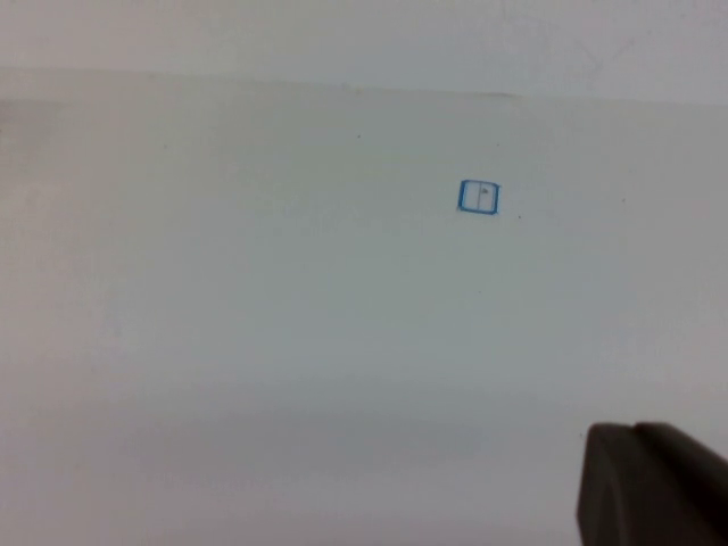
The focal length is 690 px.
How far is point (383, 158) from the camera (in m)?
0.460
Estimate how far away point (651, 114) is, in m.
0.523
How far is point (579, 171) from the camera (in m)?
0.462
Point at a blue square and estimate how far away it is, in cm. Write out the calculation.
Pixel: (479, 197)
Endpoints: (460, 195), (498, 199)
Size in pixels = √((498 - 460)² + (199 - 195)²) = 38 px
Real size ≈ 2.4 cm
Depth = focal length · real size / size in pixels = 690 · 2.4 / 38 = 43.6 cm
